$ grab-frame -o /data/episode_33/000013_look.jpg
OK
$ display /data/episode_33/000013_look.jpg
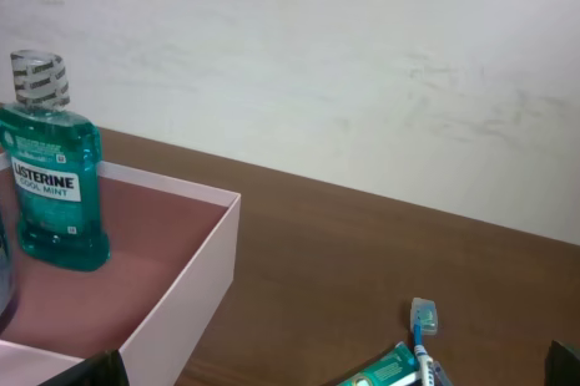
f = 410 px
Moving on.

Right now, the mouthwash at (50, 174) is 12 inches from the gripper tips.
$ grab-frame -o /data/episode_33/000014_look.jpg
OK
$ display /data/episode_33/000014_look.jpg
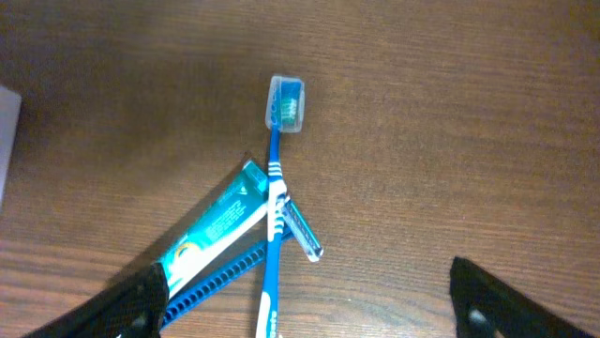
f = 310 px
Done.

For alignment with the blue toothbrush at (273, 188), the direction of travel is left.
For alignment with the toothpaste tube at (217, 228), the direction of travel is left.
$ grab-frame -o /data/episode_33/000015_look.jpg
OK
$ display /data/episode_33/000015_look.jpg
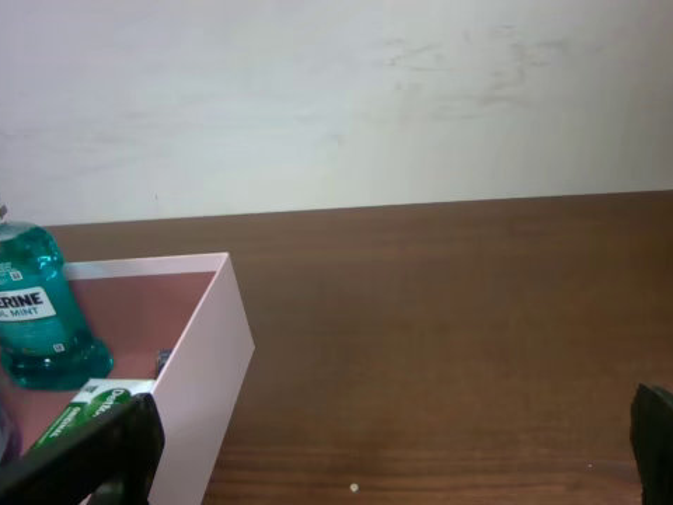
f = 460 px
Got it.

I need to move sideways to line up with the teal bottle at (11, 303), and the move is 10 inches to the left.
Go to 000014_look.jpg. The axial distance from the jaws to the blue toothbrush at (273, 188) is 4 inches.
